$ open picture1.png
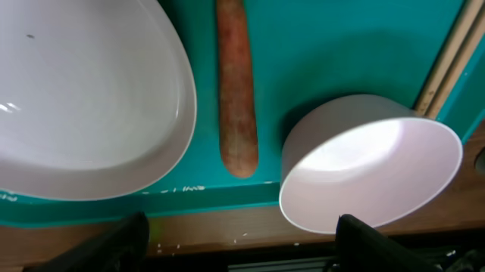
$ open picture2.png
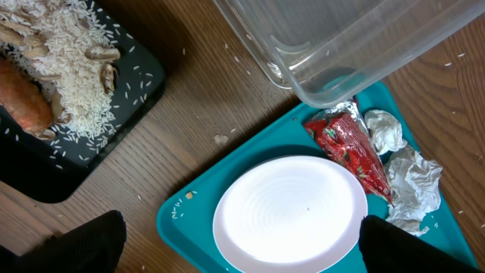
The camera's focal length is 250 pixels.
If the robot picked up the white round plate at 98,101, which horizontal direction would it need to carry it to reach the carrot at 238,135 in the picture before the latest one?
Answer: right
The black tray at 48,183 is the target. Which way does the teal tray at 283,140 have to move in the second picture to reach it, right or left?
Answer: left
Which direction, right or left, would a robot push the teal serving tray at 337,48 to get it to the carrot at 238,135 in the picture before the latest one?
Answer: left
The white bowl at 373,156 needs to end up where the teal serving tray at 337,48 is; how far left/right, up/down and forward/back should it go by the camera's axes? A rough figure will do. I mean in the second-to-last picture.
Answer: left by 55 mm, then up by 71 mm, then back by 62 mm
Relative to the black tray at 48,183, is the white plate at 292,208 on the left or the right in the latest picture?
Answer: right
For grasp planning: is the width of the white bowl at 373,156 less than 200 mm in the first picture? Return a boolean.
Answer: true
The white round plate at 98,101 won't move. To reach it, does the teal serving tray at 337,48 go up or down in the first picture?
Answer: down
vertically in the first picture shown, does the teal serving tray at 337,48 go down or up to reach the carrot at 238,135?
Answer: down
